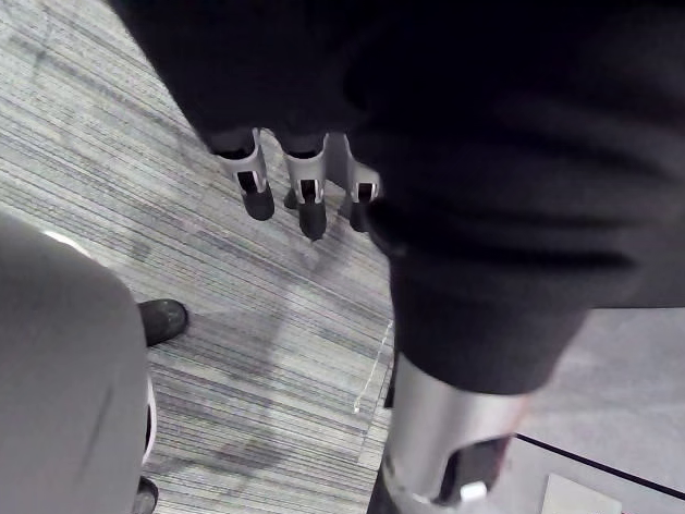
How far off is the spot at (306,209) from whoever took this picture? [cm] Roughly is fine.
Around 19 cm.
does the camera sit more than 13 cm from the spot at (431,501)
No.
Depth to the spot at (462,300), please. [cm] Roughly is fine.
Around 7 cm.
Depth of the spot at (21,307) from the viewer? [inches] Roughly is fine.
Around 6 in.
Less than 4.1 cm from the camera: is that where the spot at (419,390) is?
No.
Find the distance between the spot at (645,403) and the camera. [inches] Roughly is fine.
Around 15 in.
